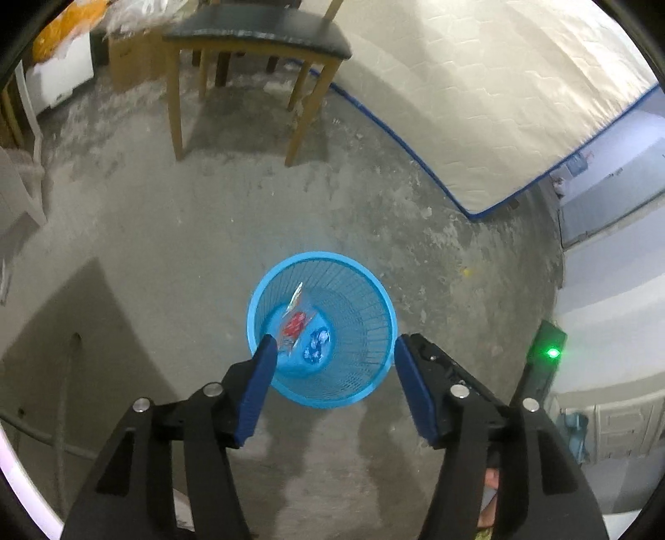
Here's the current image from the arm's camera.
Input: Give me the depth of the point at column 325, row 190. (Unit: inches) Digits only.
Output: 29.0
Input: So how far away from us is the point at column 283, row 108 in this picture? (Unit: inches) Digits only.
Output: 31.1
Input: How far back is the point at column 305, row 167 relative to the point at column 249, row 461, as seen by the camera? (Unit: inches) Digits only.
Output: 11.7
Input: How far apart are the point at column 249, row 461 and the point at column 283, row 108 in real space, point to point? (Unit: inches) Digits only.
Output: 43.5
